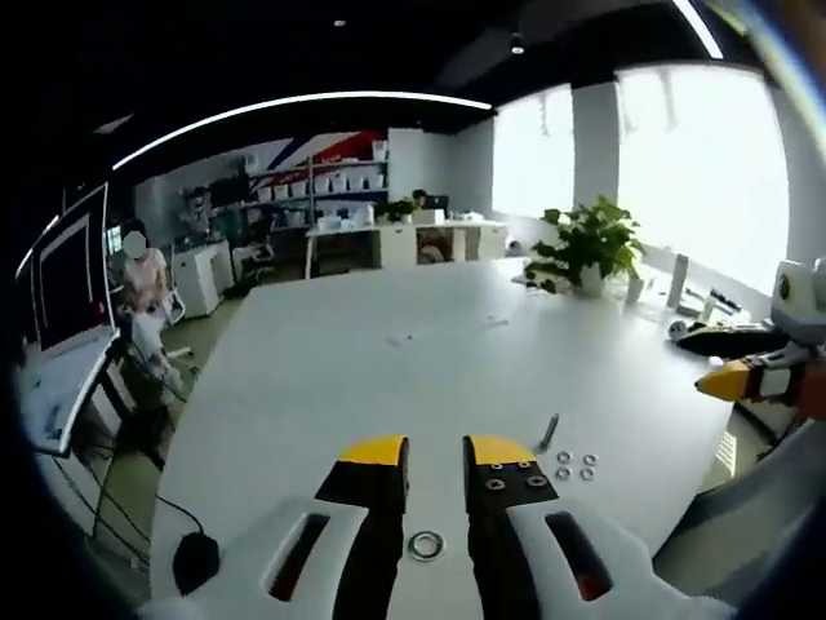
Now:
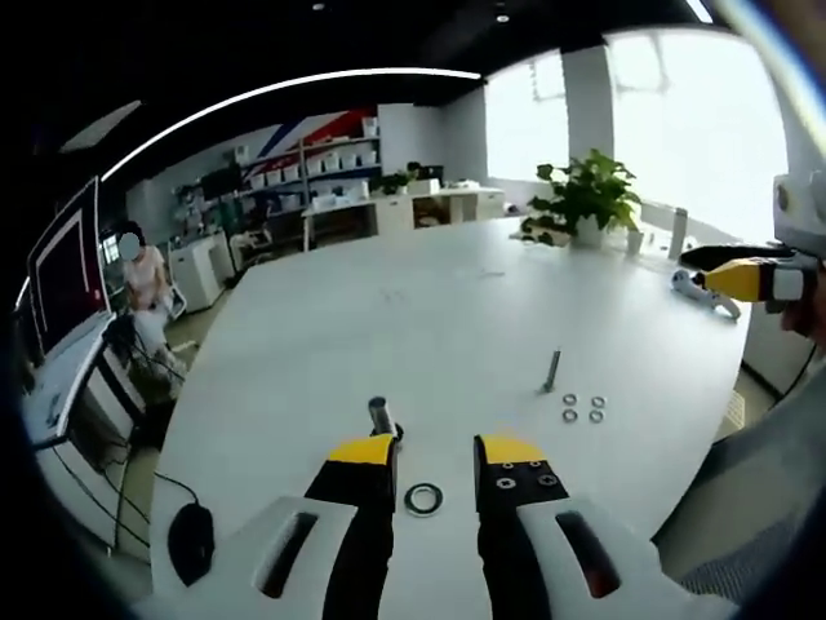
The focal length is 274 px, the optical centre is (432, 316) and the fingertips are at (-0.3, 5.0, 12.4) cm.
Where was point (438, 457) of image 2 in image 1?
[439, 506]
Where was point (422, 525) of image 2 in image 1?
[424, 568]
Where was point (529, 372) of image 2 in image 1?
[527, 430]
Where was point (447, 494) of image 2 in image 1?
[446, 540]
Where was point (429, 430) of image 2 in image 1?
[431, 481]
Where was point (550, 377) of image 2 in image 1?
[547, 438]
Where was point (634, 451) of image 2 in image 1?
[619, 505]
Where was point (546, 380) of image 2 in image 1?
[543, 439]
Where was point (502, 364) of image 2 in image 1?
[502, 421]
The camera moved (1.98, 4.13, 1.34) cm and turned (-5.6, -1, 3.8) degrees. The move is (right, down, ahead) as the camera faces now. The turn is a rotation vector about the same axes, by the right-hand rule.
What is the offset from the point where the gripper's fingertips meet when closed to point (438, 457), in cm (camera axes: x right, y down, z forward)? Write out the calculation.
In image 1: (439, 506)
Lens distortion: too large to triangulate
Depth by eye ≈ 24.7 cm
Right of the camera ≈ 0.6 cm
Down from the camera ≈ 14.1 cm
Offset = (right, down, depth) - fingertips = (0.6, 14.1, 24.7) - (-0.3, 5.0, 12.4) = (0.9, 9.1, 12.3) cm
Would closing now pinch that exact spot? no
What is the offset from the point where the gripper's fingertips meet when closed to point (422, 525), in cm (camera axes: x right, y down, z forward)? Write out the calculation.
In image 1: (424, 568)
Lens distortion: too large to triangulate
Depth by eye ≈ 18.4 cm
Right of the camera ≈ -0.8 cm
Down from the camera ≈ 17.9 cm
Offset = (right, down, depth) - fingertips = (-0.8, 17.9, 18.4) - (-0.3, 5.0, 12.4) = (-0.5, 12.9, 6.0) cm
Would closing now pinch that exact spot? no
